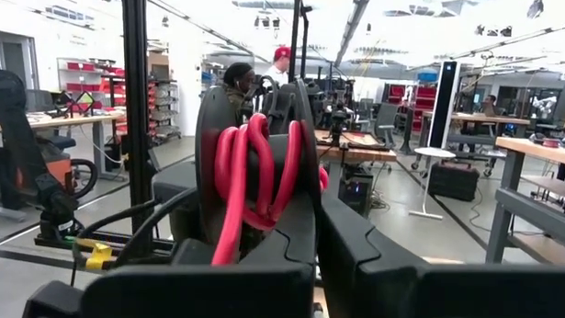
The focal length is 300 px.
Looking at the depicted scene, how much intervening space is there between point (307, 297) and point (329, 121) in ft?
8.315

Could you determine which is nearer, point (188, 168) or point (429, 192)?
point (188, 168)

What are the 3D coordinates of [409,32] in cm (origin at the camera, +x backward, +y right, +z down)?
(-505.5, 218.1, -217.5)

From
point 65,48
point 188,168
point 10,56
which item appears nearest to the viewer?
point 188,168

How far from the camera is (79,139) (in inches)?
140.11

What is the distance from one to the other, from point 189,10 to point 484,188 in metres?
5.494

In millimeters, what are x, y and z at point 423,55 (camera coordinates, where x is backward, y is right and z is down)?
(-5173, 2471, -1818)

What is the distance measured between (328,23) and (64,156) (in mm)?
4325

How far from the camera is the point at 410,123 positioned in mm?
5371

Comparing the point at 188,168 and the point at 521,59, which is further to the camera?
the point at 521,59

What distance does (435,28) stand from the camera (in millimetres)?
5022

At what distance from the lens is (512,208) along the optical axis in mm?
1643

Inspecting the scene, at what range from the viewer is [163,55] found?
5192mm

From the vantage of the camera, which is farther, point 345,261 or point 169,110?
point 169,110

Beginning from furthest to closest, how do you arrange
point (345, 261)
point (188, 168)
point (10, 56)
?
1. point (10, 56)
2. point (188, 168)
3. point (345, 261)

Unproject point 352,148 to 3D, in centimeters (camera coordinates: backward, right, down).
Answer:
(-214.6, 50.3, -7.7)

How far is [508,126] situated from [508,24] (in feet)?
6.011

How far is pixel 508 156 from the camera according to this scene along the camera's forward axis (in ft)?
5.664

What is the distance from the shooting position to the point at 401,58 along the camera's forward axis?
5199mm

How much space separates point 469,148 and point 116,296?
5.862m

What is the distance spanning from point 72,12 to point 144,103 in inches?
211.53

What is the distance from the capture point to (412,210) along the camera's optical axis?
3.277 m

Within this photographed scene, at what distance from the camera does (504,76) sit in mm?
5051
